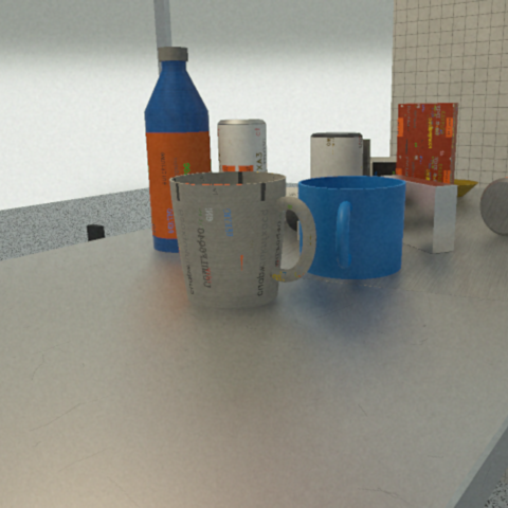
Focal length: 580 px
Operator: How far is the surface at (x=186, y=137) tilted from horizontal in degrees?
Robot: About 90°.
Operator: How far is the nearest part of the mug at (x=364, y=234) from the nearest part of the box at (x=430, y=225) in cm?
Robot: About 4 centimeters.
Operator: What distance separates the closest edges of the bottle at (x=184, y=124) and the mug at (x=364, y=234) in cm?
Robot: About 11 centimeters.
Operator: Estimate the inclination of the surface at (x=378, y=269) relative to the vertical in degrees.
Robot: About 1°.
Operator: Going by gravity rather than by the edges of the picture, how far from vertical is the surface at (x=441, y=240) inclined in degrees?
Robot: About 0°.
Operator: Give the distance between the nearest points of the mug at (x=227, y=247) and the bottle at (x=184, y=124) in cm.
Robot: About 11 centimeters.
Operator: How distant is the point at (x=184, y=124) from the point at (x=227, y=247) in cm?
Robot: About 21 centimeters.
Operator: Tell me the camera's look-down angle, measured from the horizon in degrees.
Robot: About 14°.
